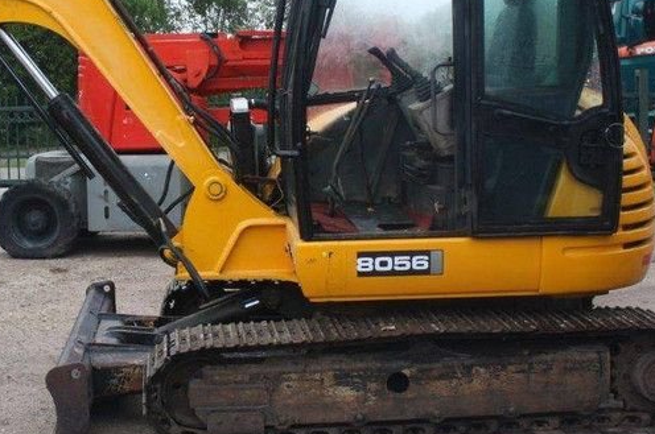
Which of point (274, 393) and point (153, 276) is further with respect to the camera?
point (153, 276)

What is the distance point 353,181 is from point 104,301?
184 cm

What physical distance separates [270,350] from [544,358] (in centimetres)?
120

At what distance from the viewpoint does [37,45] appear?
2842 centimetres

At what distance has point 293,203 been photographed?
5.18m

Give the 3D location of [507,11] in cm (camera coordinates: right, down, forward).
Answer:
(78, -89, 500)

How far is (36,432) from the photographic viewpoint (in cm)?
545

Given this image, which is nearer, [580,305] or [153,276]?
[580,305]

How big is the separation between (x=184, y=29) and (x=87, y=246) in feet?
84.3

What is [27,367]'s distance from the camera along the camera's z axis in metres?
6.70

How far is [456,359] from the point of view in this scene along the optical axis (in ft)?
16.7

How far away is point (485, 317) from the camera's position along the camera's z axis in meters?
5.19

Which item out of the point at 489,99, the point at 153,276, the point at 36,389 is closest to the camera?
the point at 489,99

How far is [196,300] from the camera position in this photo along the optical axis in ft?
20.4

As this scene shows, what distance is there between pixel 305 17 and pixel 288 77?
0.28m

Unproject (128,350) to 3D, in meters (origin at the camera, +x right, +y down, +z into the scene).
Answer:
(-0.95, 0.64, 5.42)

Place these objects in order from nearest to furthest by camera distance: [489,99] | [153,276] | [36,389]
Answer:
[489,99]
[36,389]
[153,276]

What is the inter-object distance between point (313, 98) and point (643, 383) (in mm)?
1939

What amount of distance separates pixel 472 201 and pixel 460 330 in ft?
1.84

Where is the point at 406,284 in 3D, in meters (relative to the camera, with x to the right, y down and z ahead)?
(0.34, 0.29, 5.06)

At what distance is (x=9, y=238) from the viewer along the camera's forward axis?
431 inches

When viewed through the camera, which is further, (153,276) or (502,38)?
(153,276)

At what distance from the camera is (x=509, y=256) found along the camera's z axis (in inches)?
201
